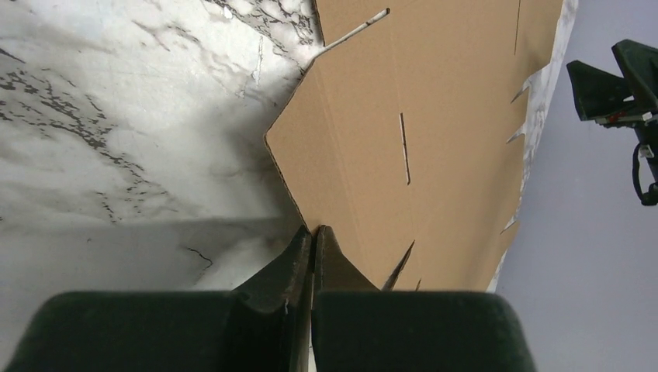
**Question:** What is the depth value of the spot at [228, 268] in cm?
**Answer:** Roughly 14.3 centimeters.

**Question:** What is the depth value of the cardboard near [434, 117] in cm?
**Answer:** Roughly 26.2 centimeters.

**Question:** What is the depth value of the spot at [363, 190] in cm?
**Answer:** Roughly 20.6 centimeters.

